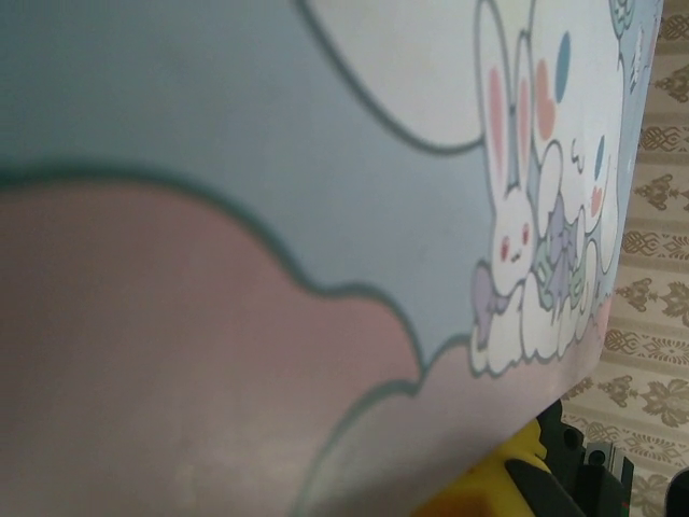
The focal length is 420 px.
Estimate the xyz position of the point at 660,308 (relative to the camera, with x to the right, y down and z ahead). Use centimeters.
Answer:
(42.7, 6.7, 56.7)

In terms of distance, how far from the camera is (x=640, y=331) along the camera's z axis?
1.898 feet

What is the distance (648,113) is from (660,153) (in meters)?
0.056

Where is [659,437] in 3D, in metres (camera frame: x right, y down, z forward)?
(0.433, 0.249, 0.578)

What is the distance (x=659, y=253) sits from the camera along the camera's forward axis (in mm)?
563

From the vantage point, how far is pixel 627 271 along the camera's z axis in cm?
58.0

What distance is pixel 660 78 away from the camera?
0.551m

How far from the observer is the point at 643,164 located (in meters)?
0.564

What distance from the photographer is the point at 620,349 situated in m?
0.589

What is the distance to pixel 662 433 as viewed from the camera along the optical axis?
576 millimetres

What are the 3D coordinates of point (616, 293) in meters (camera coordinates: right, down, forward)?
(0.378, 0.048, 0.587)

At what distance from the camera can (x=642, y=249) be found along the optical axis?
571 millimetres

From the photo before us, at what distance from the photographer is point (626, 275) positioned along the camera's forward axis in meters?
0.580
